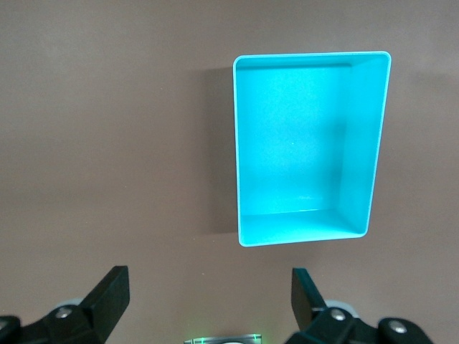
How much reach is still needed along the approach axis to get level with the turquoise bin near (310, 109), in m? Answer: 0.388 m
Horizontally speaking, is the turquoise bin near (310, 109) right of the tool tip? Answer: yep
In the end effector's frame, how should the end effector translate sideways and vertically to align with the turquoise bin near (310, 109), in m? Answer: right by 0.167 m; up by 0.139 m
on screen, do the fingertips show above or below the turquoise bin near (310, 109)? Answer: below
